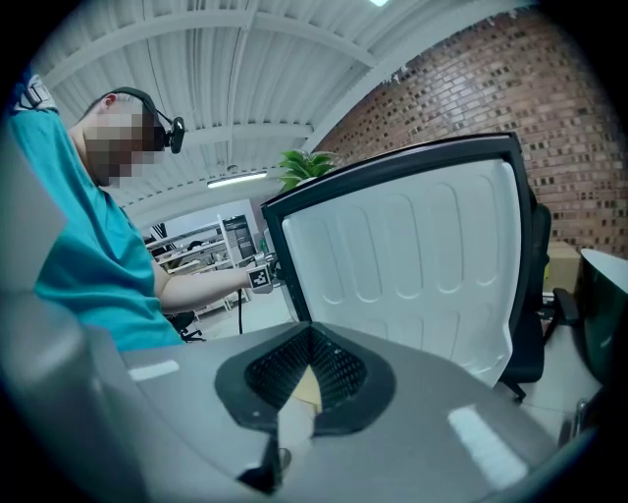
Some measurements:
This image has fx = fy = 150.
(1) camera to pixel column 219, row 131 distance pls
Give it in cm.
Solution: ~145.4 cm
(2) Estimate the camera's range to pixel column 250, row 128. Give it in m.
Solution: ~1.673 m
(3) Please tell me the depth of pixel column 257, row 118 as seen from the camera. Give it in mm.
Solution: ~1578 mm
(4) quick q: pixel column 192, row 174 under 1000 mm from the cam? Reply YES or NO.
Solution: NO
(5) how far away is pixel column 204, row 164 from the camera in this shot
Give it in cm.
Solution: ~200.6 cm
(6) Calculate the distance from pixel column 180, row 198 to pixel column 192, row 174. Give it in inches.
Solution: ~33.1 in
